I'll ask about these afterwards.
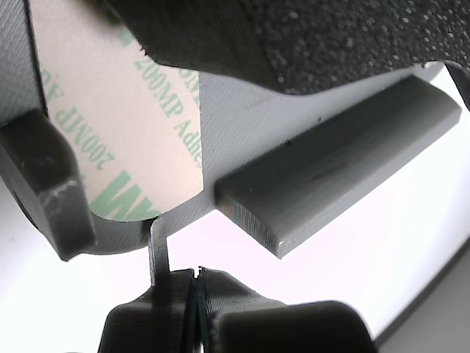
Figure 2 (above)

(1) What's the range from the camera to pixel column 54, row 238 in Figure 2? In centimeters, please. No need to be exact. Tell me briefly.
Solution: Estimated at 6 cm.
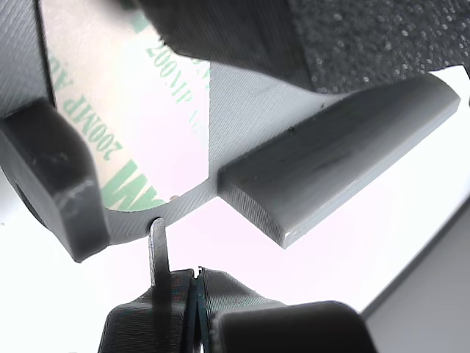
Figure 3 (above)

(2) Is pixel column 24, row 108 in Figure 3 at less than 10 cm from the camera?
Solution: yes
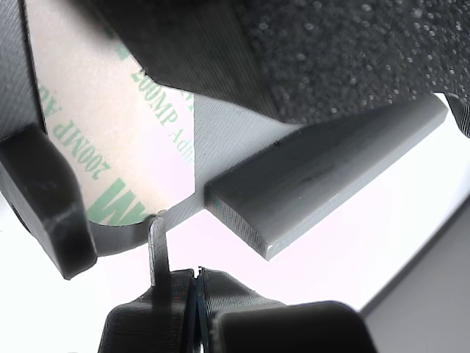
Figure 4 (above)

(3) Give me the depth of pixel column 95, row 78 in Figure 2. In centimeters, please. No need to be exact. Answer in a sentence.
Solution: Its depth is about 8 cm.
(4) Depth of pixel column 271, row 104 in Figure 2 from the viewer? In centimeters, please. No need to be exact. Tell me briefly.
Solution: 11 cm from the camera.
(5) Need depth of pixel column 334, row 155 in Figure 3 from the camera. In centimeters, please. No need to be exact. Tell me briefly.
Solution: About 12 cm from the camera.
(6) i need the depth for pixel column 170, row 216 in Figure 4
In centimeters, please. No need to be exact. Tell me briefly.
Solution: Depth: 11 cm.
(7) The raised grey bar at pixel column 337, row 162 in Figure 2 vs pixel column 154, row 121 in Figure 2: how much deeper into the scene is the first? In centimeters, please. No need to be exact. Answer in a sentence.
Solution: The raised grey bar at pixel column 337, row 162 in Figure 2 is 3 cm farther back.
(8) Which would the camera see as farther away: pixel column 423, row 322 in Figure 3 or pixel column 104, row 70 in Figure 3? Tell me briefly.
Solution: Looks like pixel column 423, row 322 in Figure 3.
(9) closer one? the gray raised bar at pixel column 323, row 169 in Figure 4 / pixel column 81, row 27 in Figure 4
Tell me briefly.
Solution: pixel column 81, row 27 in Figure 4
